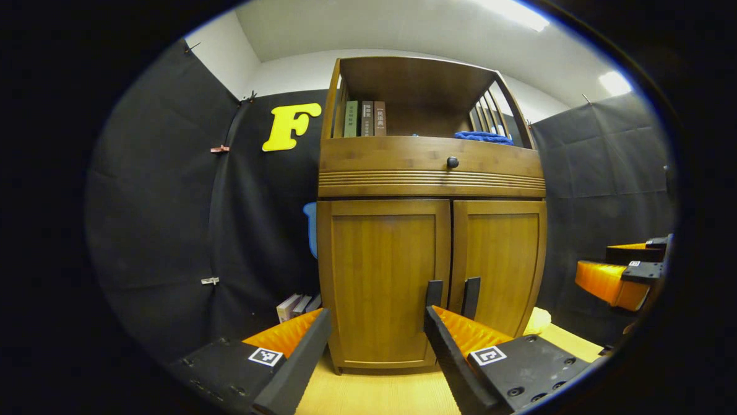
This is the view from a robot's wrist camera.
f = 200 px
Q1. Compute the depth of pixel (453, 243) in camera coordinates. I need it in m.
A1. 0.375m

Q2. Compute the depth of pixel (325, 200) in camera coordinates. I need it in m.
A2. 0.409m

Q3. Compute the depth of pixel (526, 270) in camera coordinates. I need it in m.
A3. 0.350m

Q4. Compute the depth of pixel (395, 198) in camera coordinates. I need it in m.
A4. 0.399m

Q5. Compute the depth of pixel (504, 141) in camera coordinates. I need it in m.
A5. 0.441m

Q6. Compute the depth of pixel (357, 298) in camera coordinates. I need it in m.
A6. 0.387m

